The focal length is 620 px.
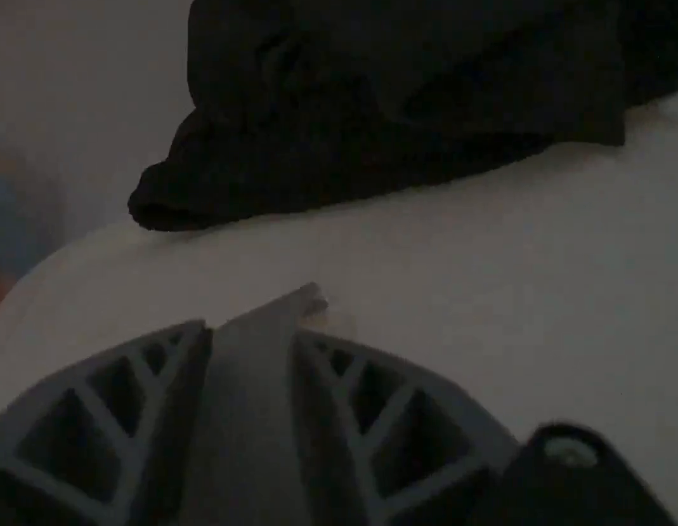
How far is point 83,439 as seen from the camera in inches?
3.60

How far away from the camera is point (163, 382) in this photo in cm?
9.9

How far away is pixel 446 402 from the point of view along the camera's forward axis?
9.6 cm

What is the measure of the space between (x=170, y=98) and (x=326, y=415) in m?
0.320

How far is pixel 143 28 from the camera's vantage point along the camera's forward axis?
0.397 metres

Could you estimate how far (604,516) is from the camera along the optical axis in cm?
7.2

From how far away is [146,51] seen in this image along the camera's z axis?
0.390m

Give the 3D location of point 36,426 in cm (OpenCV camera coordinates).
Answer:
(-4.2, 2.4, 8.5)

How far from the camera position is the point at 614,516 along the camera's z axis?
7.2 centimetres

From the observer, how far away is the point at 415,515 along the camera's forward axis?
0.077 meters

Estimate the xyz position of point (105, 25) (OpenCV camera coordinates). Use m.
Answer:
(-0.164, -0.166, 0.404)

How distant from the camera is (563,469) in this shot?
80mm

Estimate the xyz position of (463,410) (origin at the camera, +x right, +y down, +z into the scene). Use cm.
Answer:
(1.8, 2.2, 9.4)
